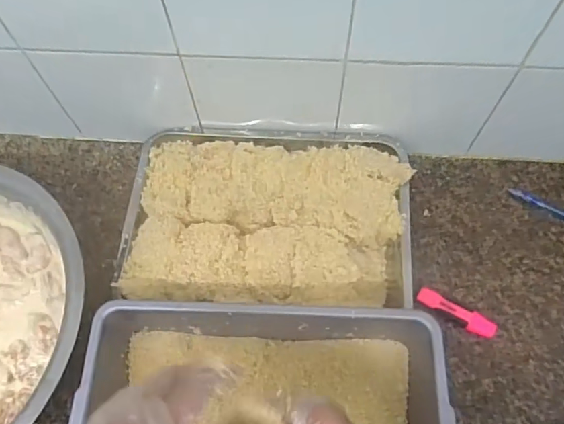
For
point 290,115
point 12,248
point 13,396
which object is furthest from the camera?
point 290,115

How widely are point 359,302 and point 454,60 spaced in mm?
355

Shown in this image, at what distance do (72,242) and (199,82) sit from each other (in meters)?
0.296

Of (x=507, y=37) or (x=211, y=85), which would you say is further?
(x=211, y=85)

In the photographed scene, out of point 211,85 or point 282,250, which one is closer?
point 282,250

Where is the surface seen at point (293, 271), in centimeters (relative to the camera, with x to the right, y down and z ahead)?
(1.4, 7.7, 62.2)

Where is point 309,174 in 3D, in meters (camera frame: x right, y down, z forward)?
(0.038, -0.053, 0.684)

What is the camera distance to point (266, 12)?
69.8cm

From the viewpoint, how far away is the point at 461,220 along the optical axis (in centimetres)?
70.8

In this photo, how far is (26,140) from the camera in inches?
30.64

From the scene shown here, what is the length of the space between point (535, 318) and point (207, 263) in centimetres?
44.0

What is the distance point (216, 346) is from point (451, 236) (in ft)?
1.198

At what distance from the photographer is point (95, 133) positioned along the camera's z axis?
770 millimetres

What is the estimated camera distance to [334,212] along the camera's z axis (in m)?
0.660

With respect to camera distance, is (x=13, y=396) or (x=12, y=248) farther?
(x=12, y=248)

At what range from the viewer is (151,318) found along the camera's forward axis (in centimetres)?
59.7

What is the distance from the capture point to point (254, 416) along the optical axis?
1.330ft

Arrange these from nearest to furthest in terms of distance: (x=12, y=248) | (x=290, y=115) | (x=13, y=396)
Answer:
(x=13, y=396) → (x=12, y=248) → (x=290, y=115)

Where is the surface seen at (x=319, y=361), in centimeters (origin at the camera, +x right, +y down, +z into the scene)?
(4.8, 18.7, 60.4)

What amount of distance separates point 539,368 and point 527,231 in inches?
7.48

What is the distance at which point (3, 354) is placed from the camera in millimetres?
598

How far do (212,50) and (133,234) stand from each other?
294 millimetres

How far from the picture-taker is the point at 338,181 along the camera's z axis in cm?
66.8
